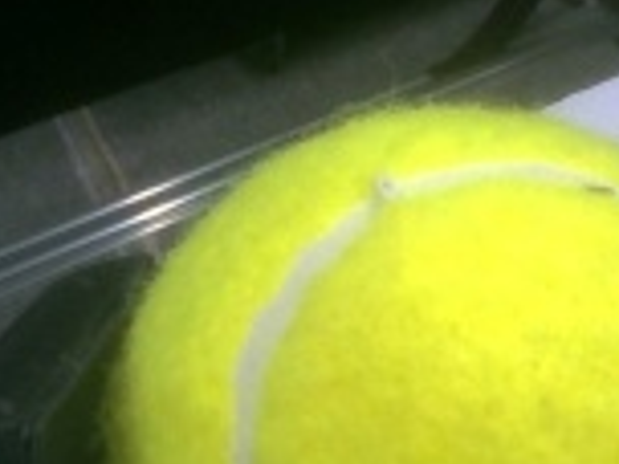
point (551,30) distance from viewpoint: 1450 millimeters.
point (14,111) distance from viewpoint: 1145 millimeters.
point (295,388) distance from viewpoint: 65 millimeters.
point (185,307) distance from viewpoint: 75 millimeters.
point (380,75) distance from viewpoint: 1383 millimeters.
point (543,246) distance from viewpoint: 66 millimeters.
